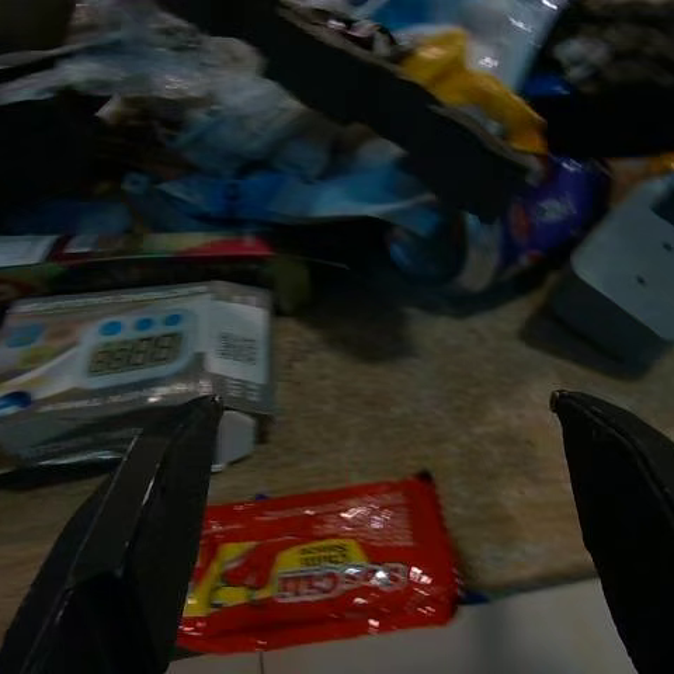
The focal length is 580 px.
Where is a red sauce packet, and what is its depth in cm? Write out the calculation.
Pixel: (353, 560)
Edges: (300, 495), (321, 640)
Size in pixels = sqrt((321 - 300)**2 + (640 - 495)**2) = 147 px
Actual size ~ 3.8 cm
Distance = focal length * actual size / size in pixels = 580 * 3.8 / 147 = 15.0 cm
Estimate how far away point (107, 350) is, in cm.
19.8
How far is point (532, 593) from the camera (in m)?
0.155
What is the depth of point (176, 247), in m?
0.232
